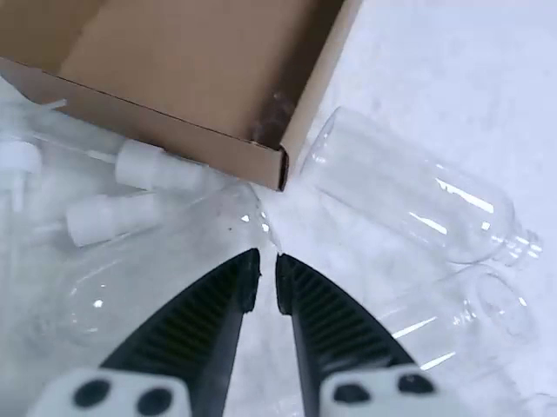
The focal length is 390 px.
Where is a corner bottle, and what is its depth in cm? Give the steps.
Location: (409, 195)
Endpoints: (315, 140), (520, 248)
Size in pixels = sqrt((520 - 315)^2 + (248 - 140)^2) = 232 px
Real size: about 12.2 cm
Distance = focal length * real size / size in pixels = 390 * 12.2 / 232 = 20.5 cm
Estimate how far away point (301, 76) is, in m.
0.238
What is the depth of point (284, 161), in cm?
17.7
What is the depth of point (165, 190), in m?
0.212
